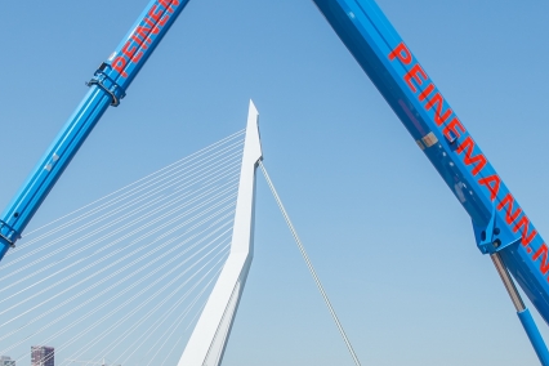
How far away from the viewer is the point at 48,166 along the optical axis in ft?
64.3

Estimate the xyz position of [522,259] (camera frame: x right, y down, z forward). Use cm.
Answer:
(509, 158, 2219)

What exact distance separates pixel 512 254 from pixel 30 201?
987 centimetres

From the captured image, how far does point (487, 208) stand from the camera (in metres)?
22.4

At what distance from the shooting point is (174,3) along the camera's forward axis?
2114 cm

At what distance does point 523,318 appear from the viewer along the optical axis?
22.5 meters

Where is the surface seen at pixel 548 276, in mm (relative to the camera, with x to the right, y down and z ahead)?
(5641, 1927, 22290)

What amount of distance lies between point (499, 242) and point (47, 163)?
9.37 metres

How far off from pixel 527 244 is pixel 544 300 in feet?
4.03

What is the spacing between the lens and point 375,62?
22375 millimetres

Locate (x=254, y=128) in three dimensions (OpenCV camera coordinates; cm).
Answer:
(-94, -255, 4964)

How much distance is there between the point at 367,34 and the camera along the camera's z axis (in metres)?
22.3

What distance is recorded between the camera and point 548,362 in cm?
2261

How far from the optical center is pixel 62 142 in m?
19.8

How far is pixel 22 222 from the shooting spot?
19.2 meters
